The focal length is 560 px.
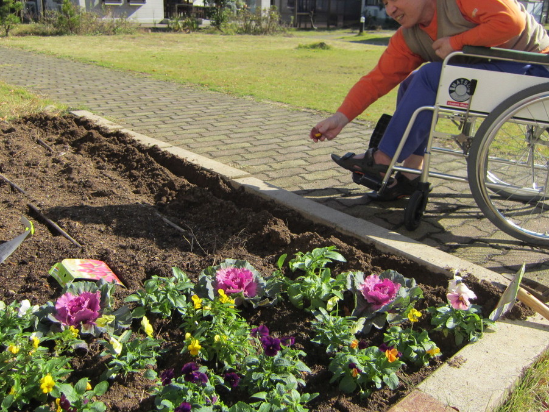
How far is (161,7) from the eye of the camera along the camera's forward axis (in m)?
24.9

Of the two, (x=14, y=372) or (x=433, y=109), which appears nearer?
(x=14, y=372)

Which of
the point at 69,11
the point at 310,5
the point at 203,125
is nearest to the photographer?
the point at 203,125

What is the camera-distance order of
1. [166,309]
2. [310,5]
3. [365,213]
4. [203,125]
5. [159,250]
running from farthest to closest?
[310,5] → [203,125] → [365,213] → [159,250] → [166,309]

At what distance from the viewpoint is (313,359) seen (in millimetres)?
1902

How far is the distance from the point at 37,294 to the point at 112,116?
382 cm

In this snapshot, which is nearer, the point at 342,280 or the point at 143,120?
the point at 342,280

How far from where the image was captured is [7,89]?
700cm

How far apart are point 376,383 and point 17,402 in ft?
3.37

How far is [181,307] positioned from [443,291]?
1034mm

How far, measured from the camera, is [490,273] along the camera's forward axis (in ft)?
7.78

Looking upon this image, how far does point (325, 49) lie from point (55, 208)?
15.3 meters

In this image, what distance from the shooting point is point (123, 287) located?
224 cm

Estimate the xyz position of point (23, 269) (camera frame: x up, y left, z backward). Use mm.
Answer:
(-264, 1044, -2327)

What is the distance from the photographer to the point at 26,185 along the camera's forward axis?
3.37 metres

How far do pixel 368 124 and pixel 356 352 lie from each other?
425 cm

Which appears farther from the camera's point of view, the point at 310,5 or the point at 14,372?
the point at 310,5

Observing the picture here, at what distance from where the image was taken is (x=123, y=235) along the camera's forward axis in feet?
8.99

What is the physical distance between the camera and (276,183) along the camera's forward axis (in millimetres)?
3784

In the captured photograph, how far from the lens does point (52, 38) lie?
1762 cm

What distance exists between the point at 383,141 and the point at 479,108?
547mm

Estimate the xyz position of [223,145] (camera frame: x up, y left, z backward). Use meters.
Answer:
(0.50, 0.42, -4.66)

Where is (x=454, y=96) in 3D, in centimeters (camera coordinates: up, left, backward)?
(55, -91, -283)
